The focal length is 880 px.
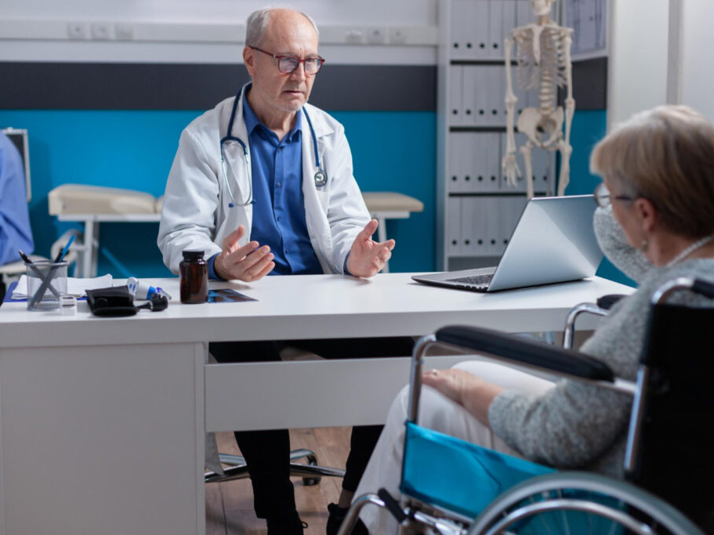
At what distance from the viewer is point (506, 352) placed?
44.8 inches

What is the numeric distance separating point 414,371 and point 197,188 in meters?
1.19

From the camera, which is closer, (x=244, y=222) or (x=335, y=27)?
(x=244, y=222)

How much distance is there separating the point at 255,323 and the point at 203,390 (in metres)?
0.16

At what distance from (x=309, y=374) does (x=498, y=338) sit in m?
0.55

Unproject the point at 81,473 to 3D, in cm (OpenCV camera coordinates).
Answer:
(-49, 36, 157)

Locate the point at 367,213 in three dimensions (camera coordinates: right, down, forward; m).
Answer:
(0.03, -0.16, 2.55)

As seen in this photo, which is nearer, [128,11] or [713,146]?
[713,146]

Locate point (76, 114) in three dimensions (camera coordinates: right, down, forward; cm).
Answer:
(-139, -76, 440)

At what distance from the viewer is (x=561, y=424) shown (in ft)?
3.74

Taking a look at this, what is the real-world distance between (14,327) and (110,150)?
307 centimetres

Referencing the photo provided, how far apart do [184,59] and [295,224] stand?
2292 mm

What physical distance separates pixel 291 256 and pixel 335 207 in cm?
19

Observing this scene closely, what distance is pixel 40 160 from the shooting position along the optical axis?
4392 mm

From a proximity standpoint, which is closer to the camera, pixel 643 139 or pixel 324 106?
pixel 643 139

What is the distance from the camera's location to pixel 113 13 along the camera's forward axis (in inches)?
171

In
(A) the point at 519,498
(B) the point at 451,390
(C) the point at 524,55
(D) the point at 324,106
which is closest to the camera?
(A) the point at 519,498

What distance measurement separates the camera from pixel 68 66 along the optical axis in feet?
14.2

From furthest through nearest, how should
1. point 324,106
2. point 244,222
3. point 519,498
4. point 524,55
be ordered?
point 324,106 → point 524,55 → point 244,222 → point 519,498

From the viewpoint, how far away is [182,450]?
1597 mm

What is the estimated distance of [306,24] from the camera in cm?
238

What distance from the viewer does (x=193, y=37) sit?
4368 millimetres

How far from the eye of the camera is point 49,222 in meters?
4.46
